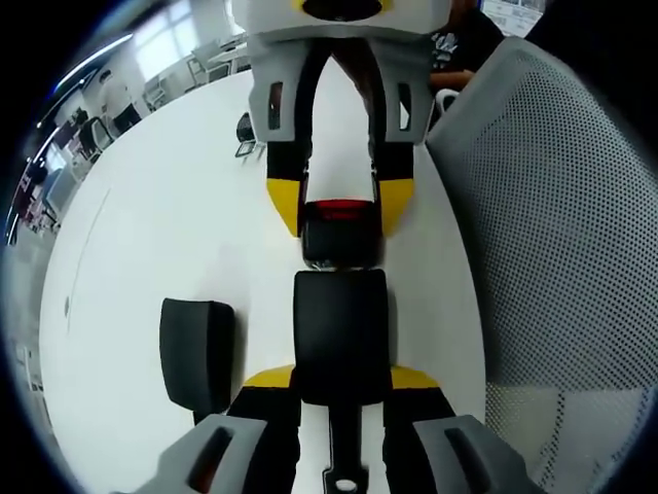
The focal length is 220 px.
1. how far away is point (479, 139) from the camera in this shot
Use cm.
Roughly 15.6 centimetres
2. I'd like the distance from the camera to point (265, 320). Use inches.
Roughly 5.4 inches
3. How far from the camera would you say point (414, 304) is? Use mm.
Roughly 139 millimetres
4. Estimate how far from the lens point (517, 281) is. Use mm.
Roughly 131 millimetres
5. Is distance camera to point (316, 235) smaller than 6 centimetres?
Nope
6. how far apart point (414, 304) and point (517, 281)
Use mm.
Roughly 93 millimetres
